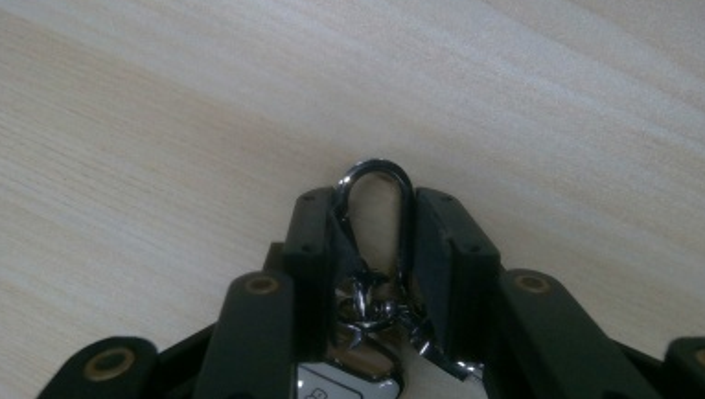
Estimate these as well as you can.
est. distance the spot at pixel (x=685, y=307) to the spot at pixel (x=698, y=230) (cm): 2.1
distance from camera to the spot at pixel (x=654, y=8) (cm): 10.3
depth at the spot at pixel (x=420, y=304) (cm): 9.2
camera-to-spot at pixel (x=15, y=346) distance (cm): 12.8
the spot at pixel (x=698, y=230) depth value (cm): 10.9
